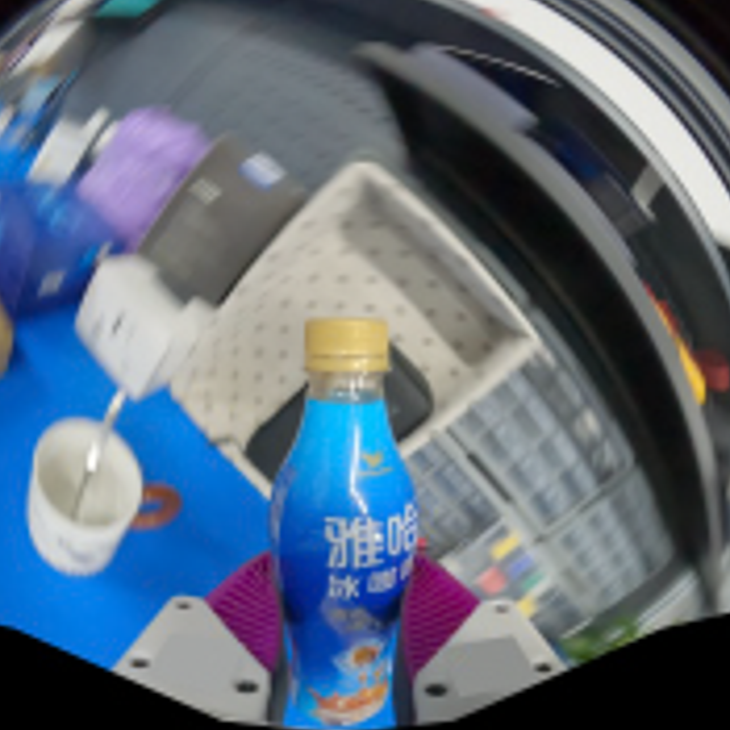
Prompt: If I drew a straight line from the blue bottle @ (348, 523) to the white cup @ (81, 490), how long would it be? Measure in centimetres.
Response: 21.5

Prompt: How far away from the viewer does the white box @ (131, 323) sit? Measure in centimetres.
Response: 33.8

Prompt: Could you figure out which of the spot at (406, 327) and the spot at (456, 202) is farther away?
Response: spot at (456, 202)

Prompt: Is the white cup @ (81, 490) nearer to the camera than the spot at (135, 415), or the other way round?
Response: white cup @ (81, 490)

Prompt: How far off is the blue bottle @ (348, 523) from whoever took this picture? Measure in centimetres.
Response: 9.5

